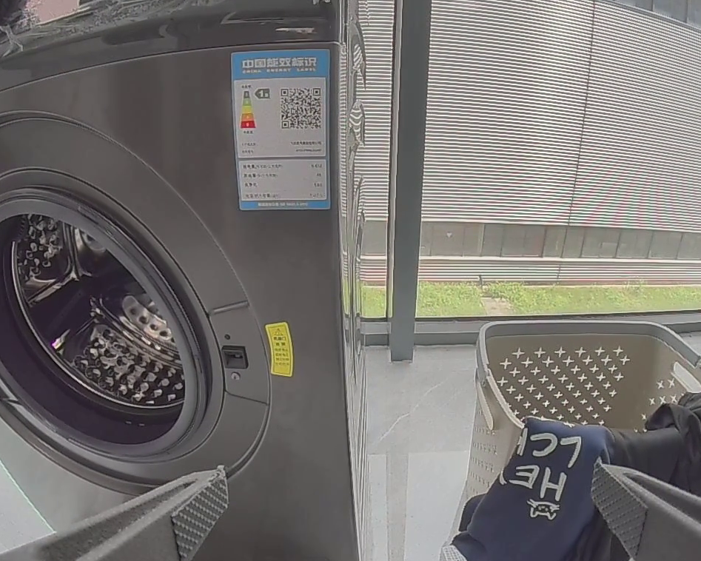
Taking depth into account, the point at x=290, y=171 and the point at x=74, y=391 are 45.8 cm apart.
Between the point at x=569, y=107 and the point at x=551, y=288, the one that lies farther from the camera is the point at x=551, y=288.
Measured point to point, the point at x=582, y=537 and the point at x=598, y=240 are 100.8 cm apart.
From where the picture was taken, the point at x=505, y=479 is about 41.0 cm away.
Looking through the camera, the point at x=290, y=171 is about 26.6 cm away.
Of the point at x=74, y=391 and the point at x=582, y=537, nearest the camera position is the point at x=582, y=537.
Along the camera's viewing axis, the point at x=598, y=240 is 110.1 cm out.
